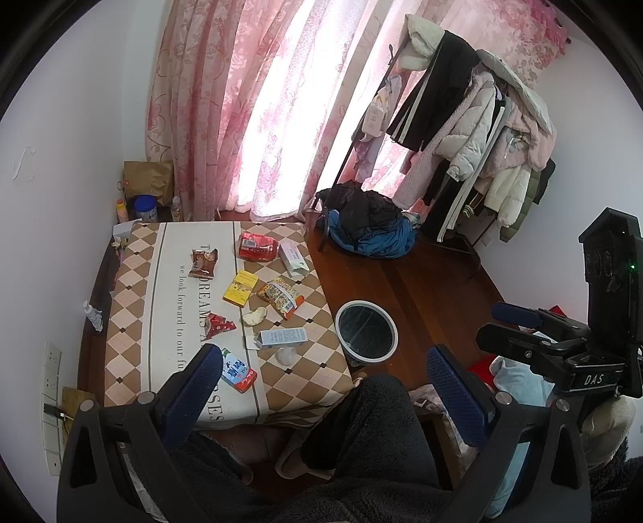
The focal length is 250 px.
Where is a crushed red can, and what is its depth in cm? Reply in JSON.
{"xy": [257, 246], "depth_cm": 62.2}
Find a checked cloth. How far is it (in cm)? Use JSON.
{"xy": [132, 314], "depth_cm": 43.4}
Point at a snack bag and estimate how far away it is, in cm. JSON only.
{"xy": [281, 295], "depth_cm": 58.5}
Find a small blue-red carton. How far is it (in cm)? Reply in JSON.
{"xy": [236, 369], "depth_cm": 42.7}
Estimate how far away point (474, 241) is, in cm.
183.7
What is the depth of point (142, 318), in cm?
44.0
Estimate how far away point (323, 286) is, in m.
1.241
